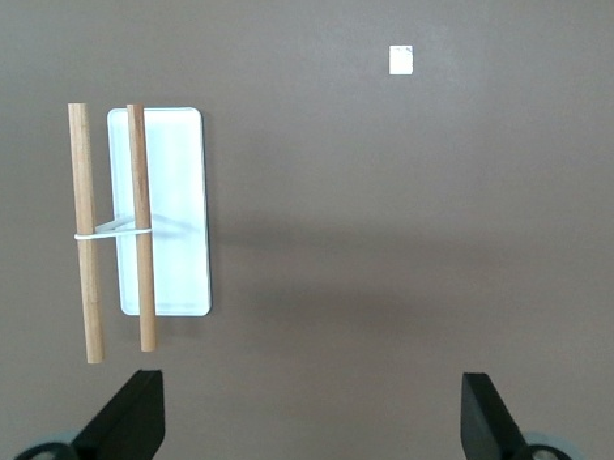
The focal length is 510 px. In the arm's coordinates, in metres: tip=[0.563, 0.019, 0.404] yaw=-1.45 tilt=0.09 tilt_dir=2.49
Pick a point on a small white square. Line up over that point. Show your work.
Small white square: pixel (399, 54)
Where the gripper would land: (359, 192)
Gap right in the image ≈ 0.044 m
Gap up in the image ≈ 0.150 m
Image right, in the arm's axes = (cos(yaw), sin(yaw)) = (cos(-1.45), sin(-1.45)) = (0.121, -0.993)
Image up, in the arm's axes = (-sin(yaw), cos(yaw)) = (0.993, 0.121)
Move = gap right * image right + gap up * image up = 0.044 * (0.121, -0.993) + 0.150 * (0.993, 0.121) = (0.154, -0.026) m
Goal = tip + move = (0.563, 0.019) + (0.154, -0.026) = (0.717, -0.007) m
Distance to move = sqrt(0.154^2 + (-0.026)^2) = 0.156 m
Already lined up (within 0.02 m)? 0.156 >= 0.02, so no
